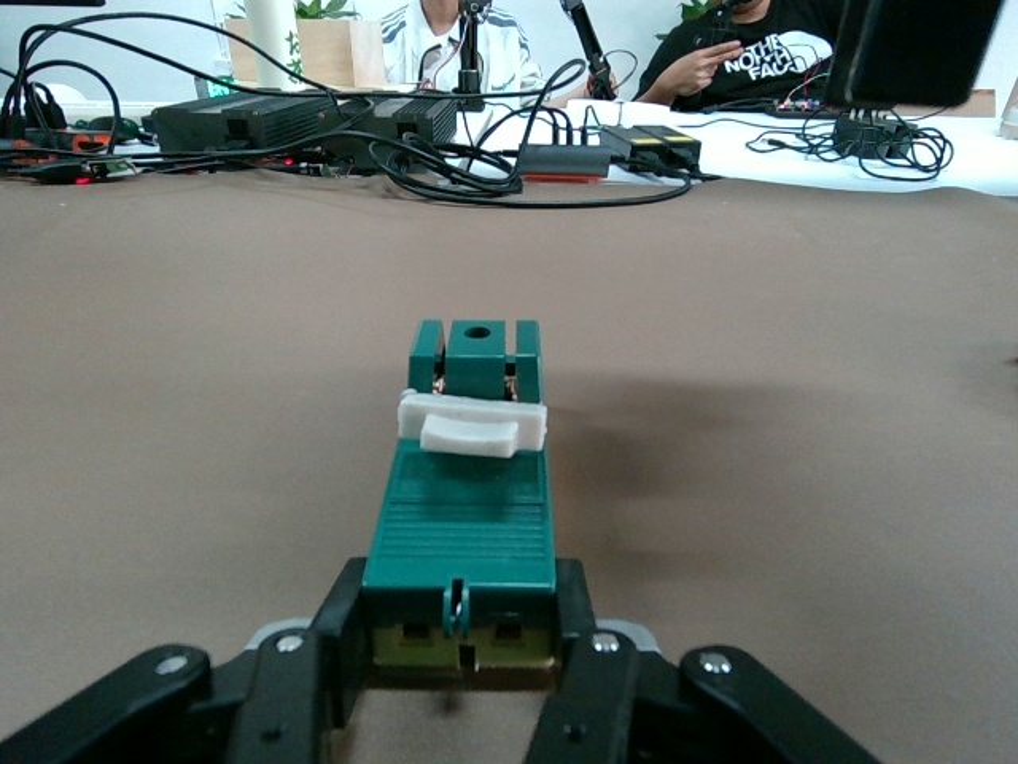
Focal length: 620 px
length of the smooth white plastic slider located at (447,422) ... 0.04 m
